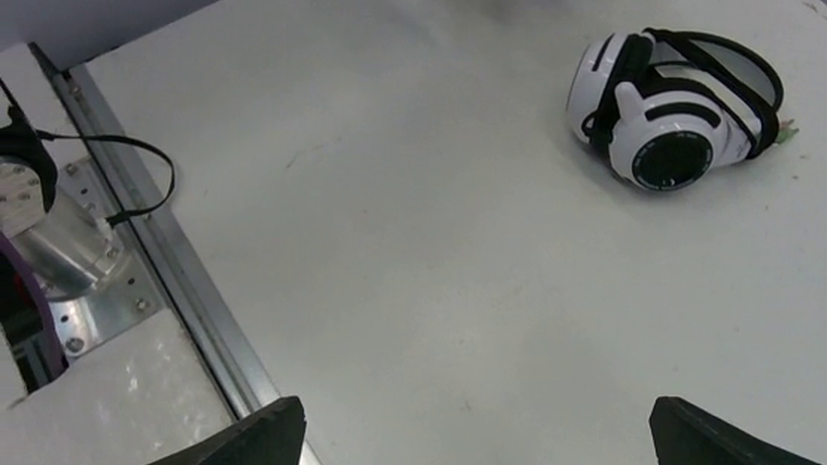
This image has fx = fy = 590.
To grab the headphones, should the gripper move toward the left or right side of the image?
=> right
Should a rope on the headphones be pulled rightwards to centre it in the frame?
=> no
